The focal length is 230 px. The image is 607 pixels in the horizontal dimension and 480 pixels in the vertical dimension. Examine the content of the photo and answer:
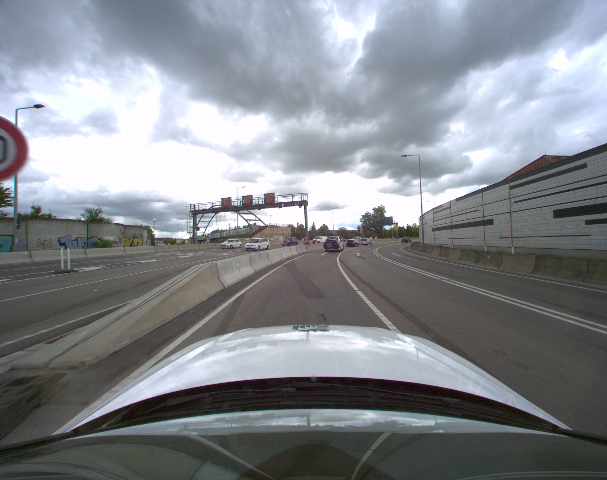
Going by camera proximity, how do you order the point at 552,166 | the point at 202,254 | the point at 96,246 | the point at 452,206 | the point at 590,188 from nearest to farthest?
1. the point at 590,188
2. the point at 552,166
3. the point at 452,206
4. the point at 202,254
5. the point at 96,246

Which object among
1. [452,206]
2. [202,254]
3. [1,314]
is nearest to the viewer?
[1,314]

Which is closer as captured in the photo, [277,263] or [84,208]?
[277,263]

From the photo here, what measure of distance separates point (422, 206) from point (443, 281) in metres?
22.0

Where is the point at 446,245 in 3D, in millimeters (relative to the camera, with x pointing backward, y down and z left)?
(-22390, 664, -13685)

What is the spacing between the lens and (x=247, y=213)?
7708 centimetres

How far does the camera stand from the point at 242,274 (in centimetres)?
921

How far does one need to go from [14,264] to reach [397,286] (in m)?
24.5

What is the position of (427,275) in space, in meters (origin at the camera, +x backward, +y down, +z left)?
(-9.82, 1.56, -5.18)

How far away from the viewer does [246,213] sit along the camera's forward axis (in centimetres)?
7674

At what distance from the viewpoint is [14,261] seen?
16.0 m

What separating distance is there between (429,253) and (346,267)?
14.4 metres

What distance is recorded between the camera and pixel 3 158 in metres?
1.97

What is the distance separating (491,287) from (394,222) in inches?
2936

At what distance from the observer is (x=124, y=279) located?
9.41m

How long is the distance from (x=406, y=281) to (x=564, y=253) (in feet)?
27.8

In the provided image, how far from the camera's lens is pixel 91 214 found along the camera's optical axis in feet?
87.1

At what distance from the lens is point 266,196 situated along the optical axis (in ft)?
107

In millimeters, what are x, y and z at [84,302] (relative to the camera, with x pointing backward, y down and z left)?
(-5937, 1653, 5833)

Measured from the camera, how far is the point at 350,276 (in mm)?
9342

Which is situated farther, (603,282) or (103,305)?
(603,282)

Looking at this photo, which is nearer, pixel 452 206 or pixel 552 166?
pixel 552 166

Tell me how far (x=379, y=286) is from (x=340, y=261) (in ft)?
27.6
